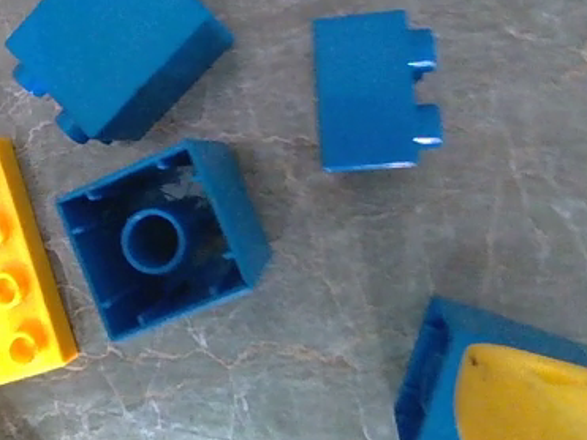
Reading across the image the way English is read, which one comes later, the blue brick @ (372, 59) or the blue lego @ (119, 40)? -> The blue brick.
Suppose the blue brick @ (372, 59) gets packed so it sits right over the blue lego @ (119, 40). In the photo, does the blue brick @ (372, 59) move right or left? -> Left.
